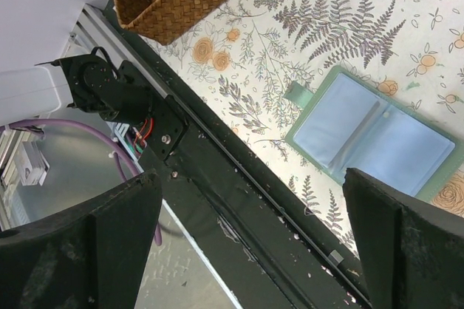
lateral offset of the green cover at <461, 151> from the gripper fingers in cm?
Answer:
right: 18.8
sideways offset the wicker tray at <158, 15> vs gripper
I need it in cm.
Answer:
left: 13.0
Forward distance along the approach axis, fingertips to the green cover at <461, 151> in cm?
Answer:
9.1
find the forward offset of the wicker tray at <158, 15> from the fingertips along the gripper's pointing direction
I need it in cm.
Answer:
32.2
